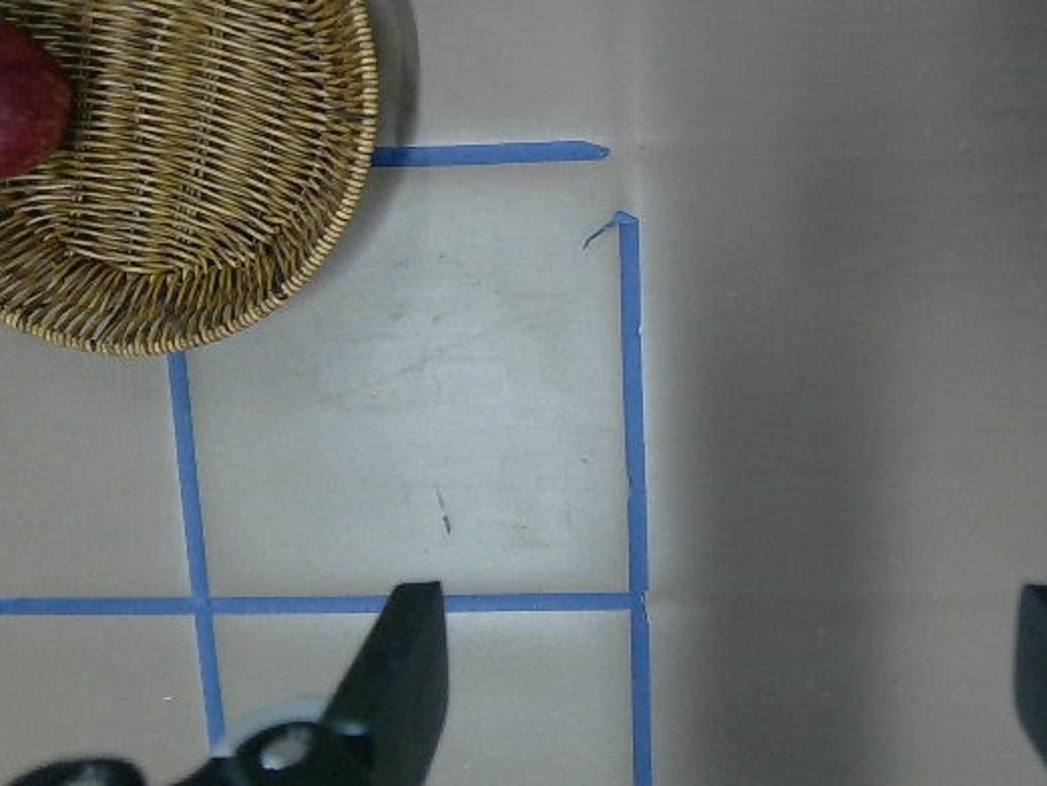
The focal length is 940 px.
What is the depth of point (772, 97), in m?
0.450
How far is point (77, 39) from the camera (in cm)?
45.3
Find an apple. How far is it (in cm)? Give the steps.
Position in the image: (29, 91)
Edge pixels: (29, 35), (29, 169)
Apparent size = 169 - 35 = 134 px
True size ≈ 6.1 cm
Depth = focal length × true size / apparent size = 940 × 6.1 / 134 = 42.8 cm
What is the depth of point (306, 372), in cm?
48.3
